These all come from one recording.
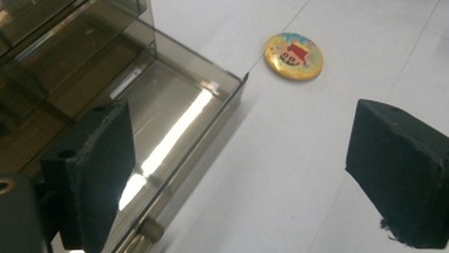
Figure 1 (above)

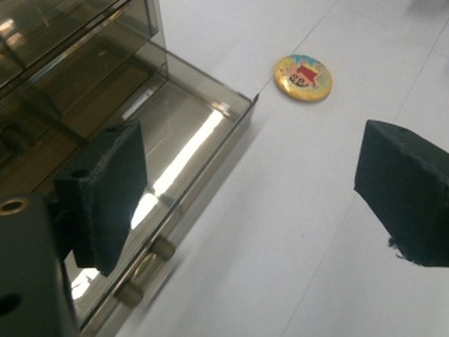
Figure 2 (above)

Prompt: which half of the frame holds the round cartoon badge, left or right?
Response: right

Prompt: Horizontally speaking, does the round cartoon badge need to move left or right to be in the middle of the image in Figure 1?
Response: left

